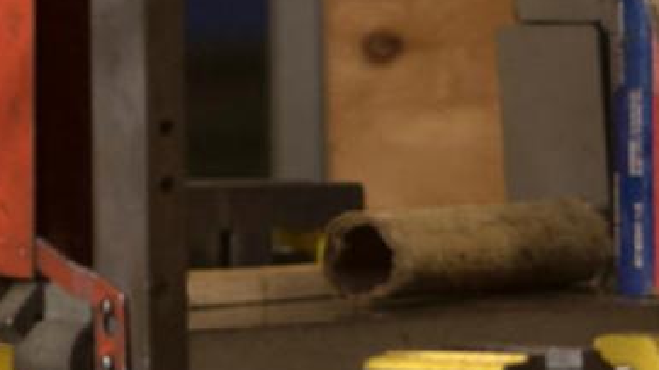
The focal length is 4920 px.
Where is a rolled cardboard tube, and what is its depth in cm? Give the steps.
Position in the image: (466, 248)
Endpoints: (323, 258), (608, 241)
Size in pixels = sqrt((608 - 323)^2 + (258 - 241)^2) = 286 px
True size: about 17.8 cm
Distance from the camera = focal length * true size / size in pixels = 4920 * 17.8 / 286 = 306.2 cm
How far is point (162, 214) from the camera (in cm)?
225.9
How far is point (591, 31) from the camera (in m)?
3.265
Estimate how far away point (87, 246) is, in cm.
232.1
